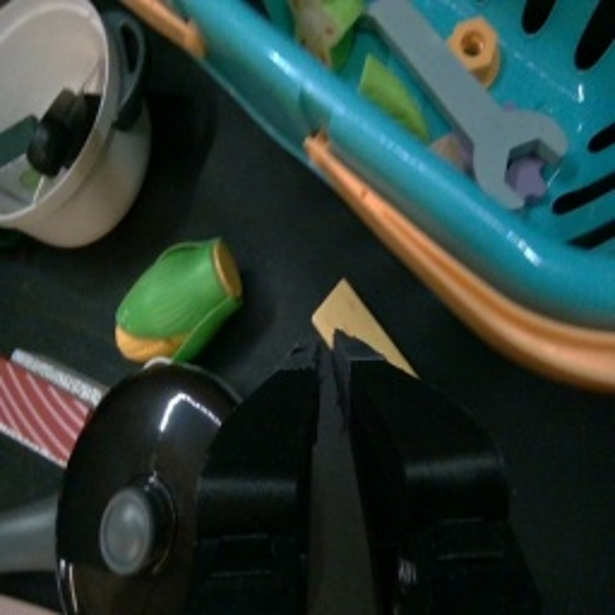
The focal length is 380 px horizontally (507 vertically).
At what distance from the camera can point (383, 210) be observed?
0.098 metres

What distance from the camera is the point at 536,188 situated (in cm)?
18.0

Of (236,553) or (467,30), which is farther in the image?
(467,30)

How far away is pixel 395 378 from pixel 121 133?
0.680ft

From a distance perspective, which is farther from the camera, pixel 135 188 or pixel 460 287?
pixel 135 188

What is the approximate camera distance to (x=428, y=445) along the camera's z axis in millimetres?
75

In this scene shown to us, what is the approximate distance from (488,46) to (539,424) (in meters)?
0.147

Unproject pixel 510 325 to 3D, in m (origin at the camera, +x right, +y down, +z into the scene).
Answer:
(0.046, 0.003, 0.086)

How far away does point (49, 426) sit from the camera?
202mm

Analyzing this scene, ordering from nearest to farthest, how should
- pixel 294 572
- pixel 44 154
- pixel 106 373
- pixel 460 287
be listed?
1. pixel 294 572
2. pixel 460 287
3. pixel 44 154
4. pixel 106 373

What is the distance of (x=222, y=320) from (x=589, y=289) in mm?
163

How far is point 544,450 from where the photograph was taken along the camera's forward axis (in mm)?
173

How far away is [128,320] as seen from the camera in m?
0.195

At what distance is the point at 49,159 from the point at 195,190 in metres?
0.096

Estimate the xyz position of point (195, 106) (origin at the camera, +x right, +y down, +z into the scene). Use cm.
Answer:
(-7.9, -10.3, 26.0)

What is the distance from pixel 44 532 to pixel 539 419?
25.1cm

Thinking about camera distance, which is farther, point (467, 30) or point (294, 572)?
point (467, 30)

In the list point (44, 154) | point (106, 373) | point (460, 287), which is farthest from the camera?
point (106, 373)

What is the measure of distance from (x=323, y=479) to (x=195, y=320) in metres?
0.090

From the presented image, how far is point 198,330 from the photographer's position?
19.8 centimetres

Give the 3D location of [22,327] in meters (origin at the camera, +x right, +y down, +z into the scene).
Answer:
(-0.199, 0.012, 0.259)

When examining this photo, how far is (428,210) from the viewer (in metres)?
0.090

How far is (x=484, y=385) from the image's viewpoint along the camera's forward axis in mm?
184
